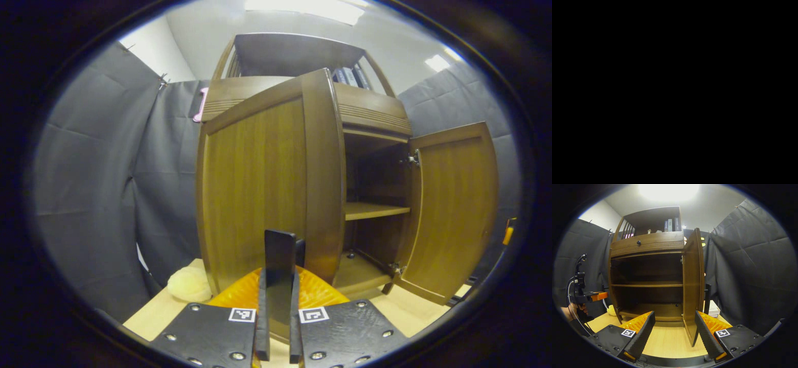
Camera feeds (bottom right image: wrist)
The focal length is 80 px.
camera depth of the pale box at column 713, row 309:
59.0 cm
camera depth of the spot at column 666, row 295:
87.2 cm
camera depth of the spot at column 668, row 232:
47.1 cm
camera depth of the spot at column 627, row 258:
52.7 cm
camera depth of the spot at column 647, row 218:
64.5 cm
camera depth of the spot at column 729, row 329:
6.0 cm
